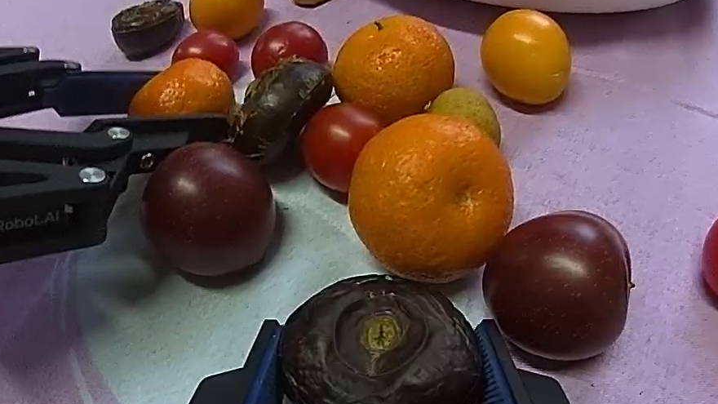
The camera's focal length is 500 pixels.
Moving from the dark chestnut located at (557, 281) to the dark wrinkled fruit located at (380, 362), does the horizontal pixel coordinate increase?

no

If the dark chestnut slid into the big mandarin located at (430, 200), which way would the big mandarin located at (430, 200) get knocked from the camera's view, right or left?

left

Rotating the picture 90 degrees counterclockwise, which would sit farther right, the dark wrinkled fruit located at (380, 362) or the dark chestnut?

the dark wrinkled fruit

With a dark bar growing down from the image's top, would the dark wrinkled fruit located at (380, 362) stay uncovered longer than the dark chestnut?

yes

